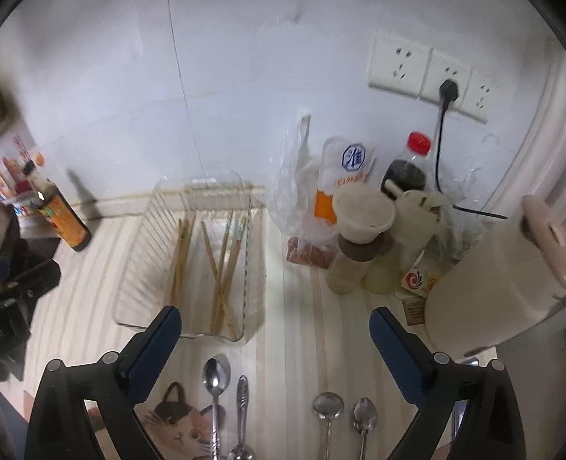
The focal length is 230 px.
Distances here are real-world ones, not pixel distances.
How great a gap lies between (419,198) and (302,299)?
22.2 centimetres

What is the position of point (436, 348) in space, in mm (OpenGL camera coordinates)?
(250, -185, -278)

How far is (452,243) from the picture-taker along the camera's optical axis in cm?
33.8

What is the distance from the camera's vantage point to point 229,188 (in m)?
0.427

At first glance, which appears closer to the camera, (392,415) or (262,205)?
(392,415)

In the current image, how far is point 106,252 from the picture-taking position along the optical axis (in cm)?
38.7

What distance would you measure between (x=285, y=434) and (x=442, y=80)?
55.3 cm

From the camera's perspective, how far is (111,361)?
0.056 m

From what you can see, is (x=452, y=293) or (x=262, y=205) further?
(x=262, y=205)

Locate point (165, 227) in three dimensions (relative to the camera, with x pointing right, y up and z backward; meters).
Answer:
(-0.236, 0.006, -0.428)

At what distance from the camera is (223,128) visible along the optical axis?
13.04 inches

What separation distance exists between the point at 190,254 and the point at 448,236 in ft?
1.533

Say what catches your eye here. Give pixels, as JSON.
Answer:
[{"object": "dark sauce bottle", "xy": [63, 220]}, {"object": "clear plastic tray", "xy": [137, 284]}, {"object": "white appliance", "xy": [503, 280]}]

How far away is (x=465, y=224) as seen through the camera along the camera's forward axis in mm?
343

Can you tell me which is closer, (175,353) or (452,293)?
(452,293)

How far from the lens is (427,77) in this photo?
240 mm

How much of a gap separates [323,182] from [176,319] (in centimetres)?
27.8

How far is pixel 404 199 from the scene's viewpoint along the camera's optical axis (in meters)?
0.242
